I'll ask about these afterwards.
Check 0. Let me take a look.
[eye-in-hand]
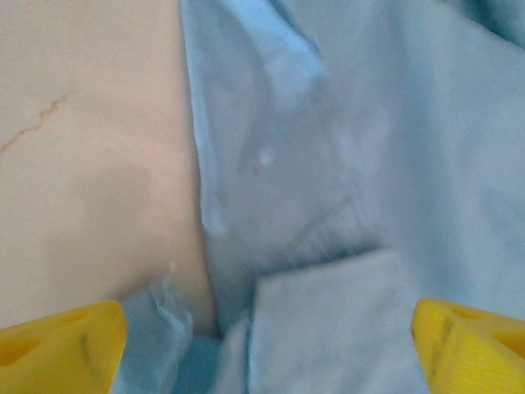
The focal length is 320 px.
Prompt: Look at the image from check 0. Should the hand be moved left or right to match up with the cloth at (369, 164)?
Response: right

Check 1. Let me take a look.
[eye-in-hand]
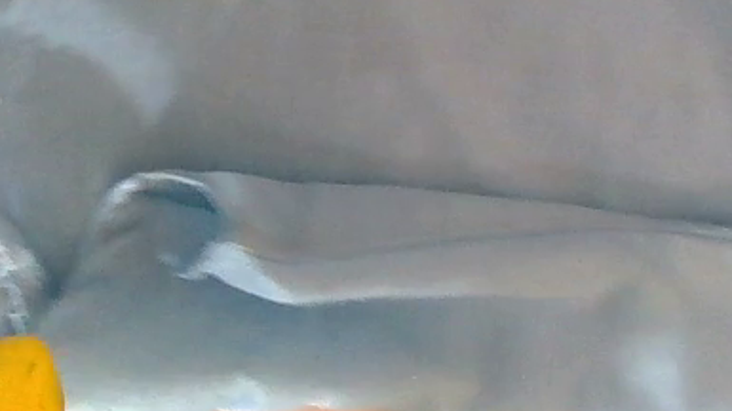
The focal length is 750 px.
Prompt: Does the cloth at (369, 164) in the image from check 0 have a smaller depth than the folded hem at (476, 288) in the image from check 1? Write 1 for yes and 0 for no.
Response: 1

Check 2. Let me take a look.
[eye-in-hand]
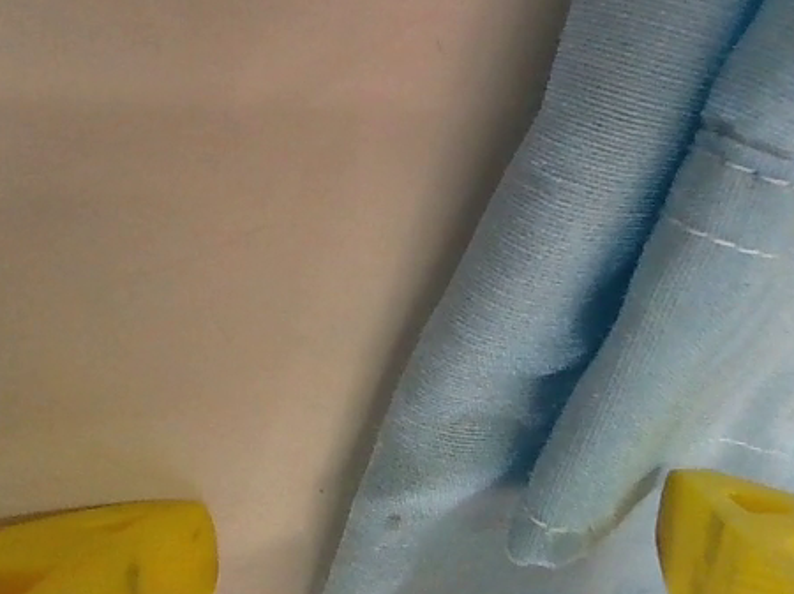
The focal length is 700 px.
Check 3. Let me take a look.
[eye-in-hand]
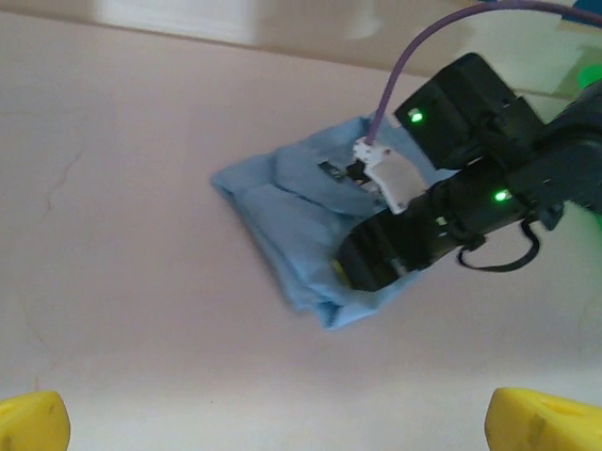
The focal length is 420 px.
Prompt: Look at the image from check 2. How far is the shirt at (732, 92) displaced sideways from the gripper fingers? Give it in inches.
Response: right by 1 inch

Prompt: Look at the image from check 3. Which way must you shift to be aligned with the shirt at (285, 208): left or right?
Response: right

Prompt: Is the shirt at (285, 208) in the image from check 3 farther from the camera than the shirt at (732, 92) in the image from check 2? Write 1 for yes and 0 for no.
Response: 1

